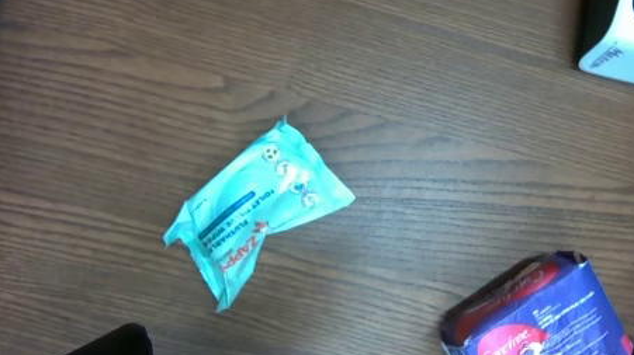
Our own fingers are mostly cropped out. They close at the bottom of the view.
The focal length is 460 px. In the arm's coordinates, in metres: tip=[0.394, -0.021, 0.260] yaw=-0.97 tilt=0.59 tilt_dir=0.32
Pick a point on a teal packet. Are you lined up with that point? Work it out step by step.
Teal packet: at (276, 188)
Going straight down, the gripper lands at: (317, 266)
Offset right in the image ~ -0.033 m
Offset up in the image ~ 0.056 m
Image right, in the arm's axes = (cos(yaw), sin(yaw)) = (cos(-0.97), sin(-0.97)) = (0.565, -0.825)
Image up, in the arm's axes = (-sin(yaw), cos(yaw)) = (0.825, 0.565)
Move = offset right * image right + offset up * image up = -0.033 * (0.565, -0.825) + 0.056 * (0.825, 0.565) = (0.028, 0.059) m
Goal = tip + move = (0.394, -0.021) + (0.028, 0.059) = (0.422, 0.038) m
Distance to move = sqrt(0.028**2 + 0.059**2) = 0.065 m
Lined up (within 0.02 m)? 0.065 >= 0.02, so no
